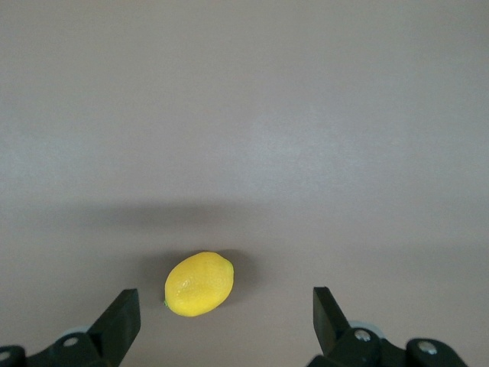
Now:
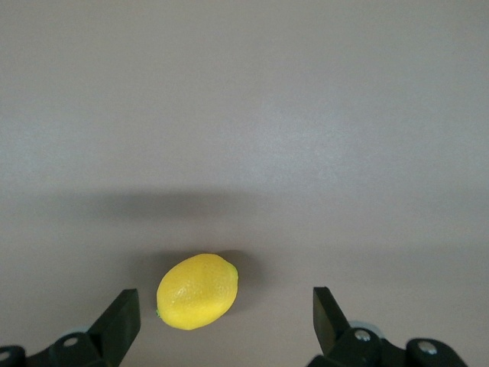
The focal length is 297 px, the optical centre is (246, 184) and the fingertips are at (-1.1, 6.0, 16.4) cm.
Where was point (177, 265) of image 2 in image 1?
[182, 262]
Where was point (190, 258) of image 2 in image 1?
[193, 255]
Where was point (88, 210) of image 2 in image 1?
[92, 218]
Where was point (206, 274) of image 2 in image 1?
[207, 269]
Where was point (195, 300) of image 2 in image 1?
[197, 290]
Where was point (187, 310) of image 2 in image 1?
[191, 298]
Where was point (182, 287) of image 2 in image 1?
[186, 279]
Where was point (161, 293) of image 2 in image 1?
[169, 284]
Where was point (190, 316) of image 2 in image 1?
[193, 304]
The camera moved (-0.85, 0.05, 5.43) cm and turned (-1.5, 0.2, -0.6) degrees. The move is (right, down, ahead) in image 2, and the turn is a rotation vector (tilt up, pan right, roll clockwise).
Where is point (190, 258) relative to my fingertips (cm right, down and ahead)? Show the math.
In image 1: (193, 255)
Lens distortion: small, but the point shifts too little to triangulate reliably
Depth by eye ≈ 29.3 cm
Right of the camera = (x − centre x) × depth / focal length = (190 − 246) × 29.3 / 297 = -5.5 cm
Down from the camera = (y − centre y) × depth / focal length = (258 − 184) × 29.3 / 297 = 7.3 cm
From the fingertips = (right, down, depth) − fingertips = (-5.5, 7.3, 29.3) − (-1.1, 6.0, 16.4) = (-4.4, 1.3, 12.9) cm
If I closed now, would that point be between the fingertips? no
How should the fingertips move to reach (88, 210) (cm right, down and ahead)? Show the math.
In image 1: (92, 218)
Lens distortion: small
With the camera's turn undone = (92, 218) rotated by (1.5, -0.2, 0.6) degrees = (91, 209)
Shift in x = 91 − 88 = 3 px, too small to triangulate
Depth by eye ≈ 31.9 cm
Right of the camera ≈ -17.2 cm
Down from the camera ≈ 2.8 cm
From the fingertips = (right, down, depth) − fingertips = (-17.2, 2.8, 31.9) − (-1.1, 6.0, 16.4) = (-16.1, -3.2, 15.5) cm
If I closed now, would that point be between the fingertips? no
